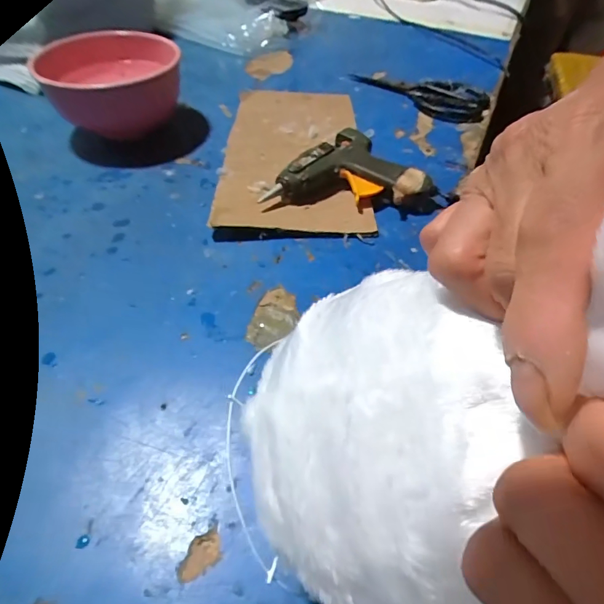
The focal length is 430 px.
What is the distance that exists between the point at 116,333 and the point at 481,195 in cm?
26.3

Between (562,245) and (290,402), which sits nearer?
(562,245)

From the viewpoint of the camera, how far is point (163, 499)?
237 millimetres

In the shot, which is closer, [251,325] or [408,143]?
[251,325]

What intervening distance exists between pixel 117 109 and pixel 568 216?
0.464 m

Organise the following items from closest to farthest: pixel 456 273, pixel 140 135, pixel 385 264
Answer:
pixel 456 273
pixel 385 264
pixel 140 135

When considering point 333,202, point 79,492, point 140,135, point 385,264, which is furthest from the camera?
point 140,135

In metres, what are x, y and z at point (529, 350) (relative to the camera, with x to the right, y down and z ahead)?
(0.050, 0.011, 0.096)

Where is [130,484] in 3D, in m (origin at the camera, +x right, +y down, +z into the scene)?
(-0.096, 0.102, 0.243)

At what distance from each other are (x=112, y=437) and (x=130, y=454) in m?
0.017

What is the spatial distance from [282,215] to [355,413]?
0.283 meters

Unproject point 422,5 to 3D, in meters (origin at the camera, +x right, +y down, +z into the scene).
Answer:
(0.225, -0.555, 0.810)

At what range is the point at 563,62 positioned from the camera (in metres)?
1.048

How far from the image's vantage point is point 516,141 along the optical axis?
127 mm

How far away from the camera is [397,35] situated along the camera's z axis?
28.48 inches

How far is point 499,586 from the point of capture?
3.41 inches

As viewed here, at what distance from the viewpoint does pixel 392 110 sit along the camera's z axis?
1.769ft

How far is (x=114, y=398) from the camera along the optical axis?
0.277m

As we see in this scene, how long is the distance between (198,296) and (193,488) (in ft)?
0.479

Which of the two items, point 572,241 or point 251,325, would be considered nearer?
point 572,241

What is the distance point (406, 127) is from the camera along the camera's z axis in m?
0.518

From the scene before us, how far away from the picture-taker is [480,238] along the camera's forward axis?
132 millimetres

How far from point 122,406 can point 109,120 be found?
325 millimetres
